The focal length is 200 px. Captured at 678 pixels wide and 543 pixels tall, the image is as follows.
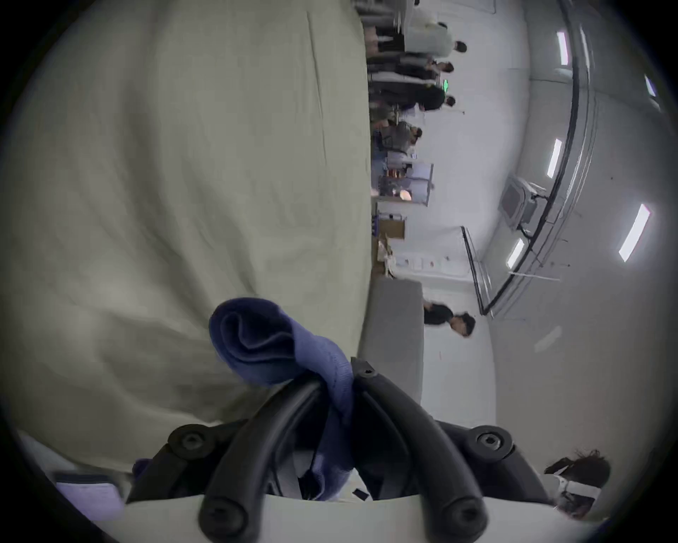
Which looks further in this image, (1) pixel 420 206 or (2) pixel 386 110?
(1) pixel 420 206

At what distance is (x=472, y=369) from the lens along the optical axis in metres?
5.606

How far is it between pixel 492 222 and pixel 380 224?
17.356 feet

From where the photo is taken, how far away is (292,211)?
11.28 inches

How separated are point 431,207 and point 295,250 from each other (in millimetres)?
8192

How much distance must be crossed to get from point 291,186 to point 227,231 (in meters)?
0.139

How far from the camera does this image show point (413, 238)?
8.427 metres

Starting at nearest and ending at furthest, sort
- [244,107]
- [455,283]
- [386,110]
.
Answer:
1. [244,107]
2. [386,110]
3. [455,283]

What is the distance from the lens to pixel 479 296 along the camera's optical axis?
528.5 cm

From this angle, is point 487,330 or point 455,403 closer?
point 455,403

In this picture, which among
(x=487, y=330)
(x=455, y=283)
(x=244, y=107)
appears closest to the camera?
(x=244, y=107)

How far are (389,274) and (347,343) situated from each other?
4801 mm

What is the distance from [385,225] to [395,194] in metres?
2.467

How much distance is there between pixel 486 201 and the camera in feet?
20.340

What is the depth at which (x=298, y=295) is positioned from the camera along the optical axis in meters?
0.349

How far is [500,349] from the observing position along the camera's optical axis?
5356mm

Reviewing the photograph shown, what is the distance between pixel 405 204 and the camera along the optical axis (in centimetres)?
738.9

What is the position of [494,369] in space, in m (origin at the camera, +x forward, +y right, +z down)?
(5.382, 5.727, 3.581)

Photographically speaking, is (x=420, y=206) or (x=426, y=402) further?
(x=420, y=206)

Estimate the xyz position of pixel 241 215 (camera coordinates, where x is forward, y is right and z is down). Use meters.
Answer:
(0.181, -0.098, -0.057)

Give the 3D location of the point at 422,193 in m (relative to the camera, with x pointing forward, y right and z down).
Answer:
(7.086, 3.246, -3.070)

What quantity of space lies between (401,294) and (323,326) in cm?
134.8

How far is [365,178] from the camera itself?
1015 mm
